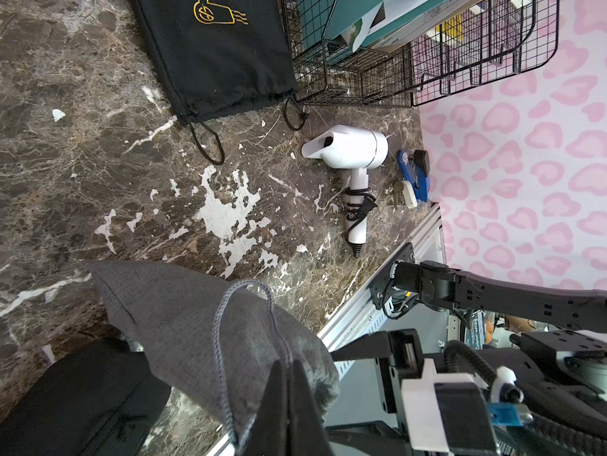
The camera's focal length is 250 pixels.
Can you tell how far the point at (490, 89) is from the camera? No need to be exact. 65cm
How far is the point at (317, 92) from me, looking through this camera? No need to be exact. 44cm
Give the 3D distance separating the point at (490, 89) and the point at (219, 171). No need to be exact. 69cm
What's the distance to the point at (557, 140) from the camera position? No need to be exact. 61cm
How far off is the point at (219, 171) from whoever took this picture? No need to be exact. 33cm
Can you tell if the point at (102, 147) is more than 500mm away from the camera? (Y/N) N
